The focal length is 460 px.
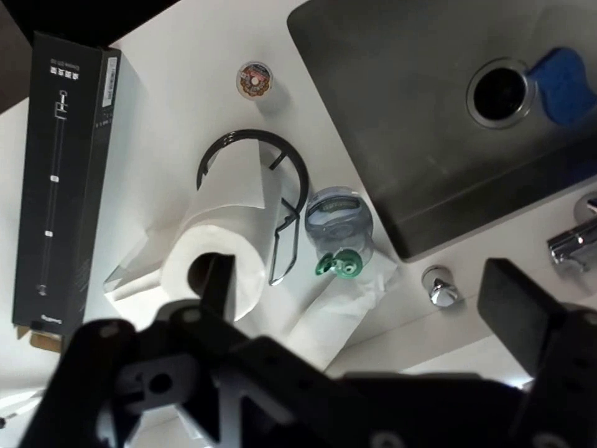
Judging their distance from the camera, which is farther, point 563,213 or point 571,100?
point 571,100

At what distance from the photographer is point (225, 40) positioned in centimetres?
60.6

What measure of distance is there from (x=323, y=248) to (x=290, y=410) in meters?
0.471

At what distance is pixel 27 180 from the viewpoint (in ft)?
1.974

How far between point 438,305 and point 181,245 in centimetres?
47.9

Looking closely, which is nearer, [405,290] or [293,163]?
[293,163]

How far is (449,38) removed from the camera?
2.392 feet

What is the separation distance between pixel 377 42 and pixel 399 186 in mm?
245

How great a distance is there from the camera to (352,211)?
0.582m

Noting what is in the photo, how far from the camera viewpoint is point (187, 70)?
61.9 centimetres

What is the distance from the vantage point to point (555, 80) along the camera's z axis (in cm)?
75.6

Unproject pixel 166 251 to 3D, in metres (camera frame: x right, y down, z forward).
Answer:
(-0.170, 0.035, 0.578)

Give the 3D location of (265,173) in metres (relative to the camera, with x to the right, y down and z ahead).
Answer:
(-0.040, -0.060, 0.541)

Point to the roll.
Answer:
[209,261]

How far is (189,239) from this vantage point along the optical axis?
0.356m

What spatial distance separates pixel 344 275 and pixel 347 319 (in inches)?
9.72

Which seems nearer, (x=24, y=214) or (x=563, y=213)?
(x=24, y=214)

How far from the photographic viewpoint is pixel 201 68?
618 millimetres
